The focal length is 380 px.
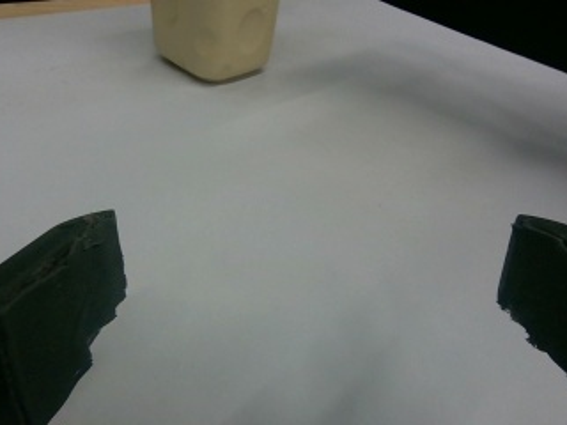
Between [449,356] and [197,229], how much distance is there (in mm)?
131

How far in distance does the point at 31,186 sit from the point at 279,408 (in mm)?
163

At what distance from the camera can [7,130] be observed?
0.221 meters

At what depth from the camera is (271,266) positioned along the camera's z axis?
0.186m

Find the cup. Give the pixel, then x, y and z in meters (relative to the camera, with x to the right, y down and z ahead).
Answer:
(215, 36), at (-0.050, -0.130, 0.280)

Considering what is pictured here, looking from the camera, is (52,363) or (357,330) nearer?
(52,363)

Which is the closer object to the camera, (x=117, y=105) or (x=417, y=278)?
(x=417, y=278)

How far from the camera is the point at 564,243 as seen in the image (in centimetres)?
7.4

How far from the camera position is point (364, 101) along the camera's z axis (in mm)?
340

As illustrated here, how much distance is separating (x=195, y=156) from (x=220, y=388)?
142 mm

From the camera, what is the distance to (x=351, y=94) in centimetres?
34.5

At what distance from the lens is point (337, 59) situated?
1.323ft

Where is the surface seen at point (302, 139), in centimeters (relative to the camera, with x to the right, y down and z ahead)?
(1.3, -5.3, 27.5)

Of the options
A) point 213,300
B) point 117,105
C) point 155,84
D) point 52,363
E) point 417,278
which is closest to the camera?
point 52,363

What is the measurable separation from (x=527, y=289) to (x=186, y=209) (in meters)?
0.160

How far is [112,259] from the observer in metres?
0.082

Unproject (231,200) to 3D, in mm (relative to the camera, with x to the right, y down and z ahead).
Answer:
(-29, -6, 215)

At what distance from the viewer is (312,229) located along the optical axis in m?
0.211
